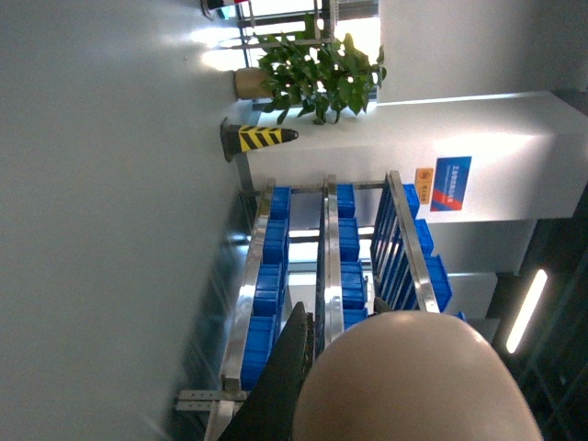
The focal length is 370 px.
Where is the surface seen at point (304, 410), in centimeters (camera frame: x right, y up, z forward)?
(0.0, -3.9, 8.0)

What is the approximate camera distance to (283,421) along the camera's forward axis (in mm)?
70

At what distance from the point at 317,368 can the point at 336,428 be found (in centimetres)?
1.5

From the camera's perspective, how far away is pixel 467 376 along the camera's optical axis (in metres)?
0.077

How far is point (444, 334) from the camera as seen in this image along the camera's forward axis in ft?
0.284

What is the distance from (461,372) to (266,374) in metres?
0.043

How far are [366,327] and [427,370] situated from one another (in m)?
0.019

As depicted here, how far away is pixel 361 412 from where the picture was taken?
75mm

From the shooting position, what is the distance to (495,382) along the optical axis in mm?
77

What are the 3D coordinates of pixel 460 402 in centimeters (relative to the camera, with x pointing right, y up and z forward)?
(3.1, -3.5, 7.4)

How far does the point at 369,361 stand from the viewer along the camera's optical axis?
83mm

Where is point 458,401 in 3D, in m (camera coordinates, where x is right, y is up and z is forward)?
(0.031, -0.035, 0.074)

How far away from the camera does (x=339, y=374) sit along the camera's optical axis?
83mm

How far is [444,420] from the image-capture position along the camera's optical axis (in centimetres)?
7.1

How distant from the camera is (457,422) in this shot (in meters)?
0.071
